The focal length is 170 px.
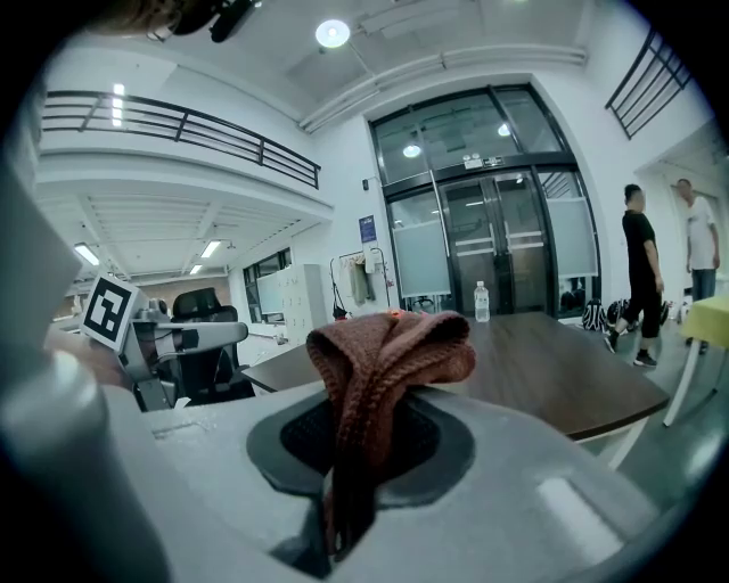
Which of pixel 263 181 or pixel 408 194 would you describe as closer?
pixel 263 181

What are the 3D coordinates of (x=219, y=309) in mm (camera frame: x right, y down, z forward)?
(-951, 97, 914)

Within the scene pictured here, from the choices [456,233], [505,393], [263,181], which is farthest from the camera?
[456,233]

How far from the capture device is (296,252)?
12.602 ft

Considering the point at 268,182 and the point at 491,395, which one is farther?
the point at 268,182

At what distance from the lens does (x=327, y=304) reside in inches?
139.26

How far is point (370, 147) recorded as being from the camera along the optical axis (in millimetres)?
2726

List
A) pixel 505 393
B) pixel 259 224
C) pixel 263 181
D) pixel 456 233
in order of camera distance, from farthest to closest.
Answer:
1. pixel 259 224
2. pixel 456 233
3. pixel 263 181
4. pixel 505 393

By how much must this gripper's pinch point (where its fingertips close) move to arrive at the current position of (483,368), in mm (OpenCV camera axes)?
(325, 149, 288)

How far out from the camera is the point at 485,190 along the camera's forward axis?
2.16 m

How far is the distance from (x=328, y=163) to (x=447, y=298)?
360.1 cm

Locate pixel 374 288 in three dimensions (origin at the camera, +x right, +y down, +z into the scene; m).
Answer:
(0.135, -0.095, 2.939)

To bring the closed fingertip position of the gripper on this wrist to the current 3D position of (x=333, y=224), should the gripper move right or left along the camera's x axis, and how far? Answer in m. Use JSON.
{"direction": "left", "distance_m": 0.645}

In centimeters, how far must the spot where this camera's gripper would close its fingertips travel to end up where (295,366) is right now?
60.5

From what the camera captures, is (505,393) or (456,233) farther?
(456,233)

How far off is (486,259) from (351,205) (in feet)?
8.23

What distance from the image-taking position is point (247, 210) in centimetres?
255.1

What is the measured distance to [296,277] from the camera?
3.34 meters

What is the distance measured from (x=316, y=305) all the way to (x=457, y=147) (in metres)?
4.00

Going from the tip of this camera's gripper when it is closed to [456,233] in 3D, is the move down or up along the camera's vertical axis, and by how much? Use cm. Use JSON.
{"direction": "up", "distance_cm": 103.0}

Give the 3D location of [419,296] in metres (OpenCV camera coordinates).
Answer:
(0.966, 0.044, 3.035)

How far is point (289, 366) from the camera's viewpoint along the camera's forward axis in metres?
0.60

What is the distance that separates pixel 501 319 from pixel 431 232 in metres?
2.36

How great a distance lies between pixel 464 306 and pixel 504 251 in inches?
42.98

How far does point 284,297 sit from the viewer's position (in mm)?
3627

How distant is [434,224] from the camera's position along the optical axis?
8.792ft

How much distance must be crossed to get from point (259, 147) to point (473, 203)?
3.58m
